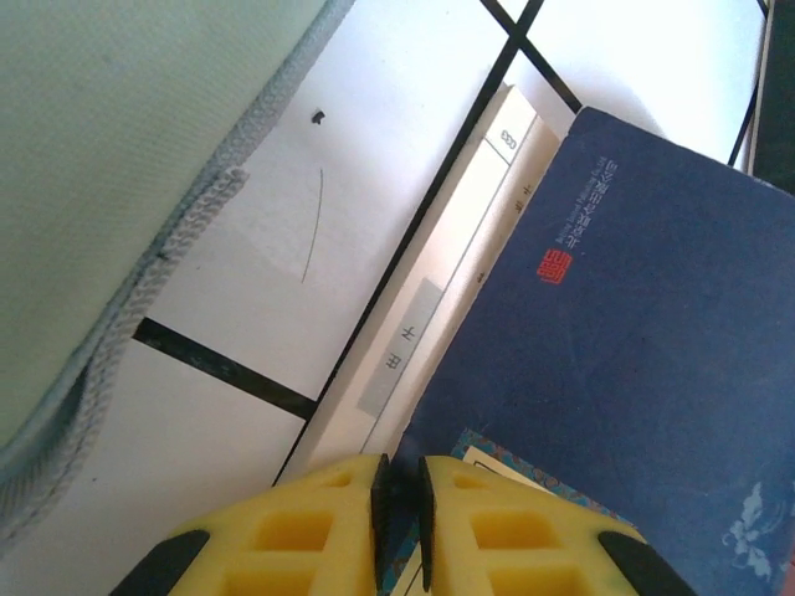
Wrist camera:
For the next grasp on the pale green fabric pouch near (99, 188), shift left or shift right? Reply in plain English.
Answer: For the pale green fabric pouch near (99, 188), it's left.
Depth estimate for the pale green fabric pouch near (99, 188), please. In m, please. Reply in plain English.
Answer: Approximately 0.04 metres.
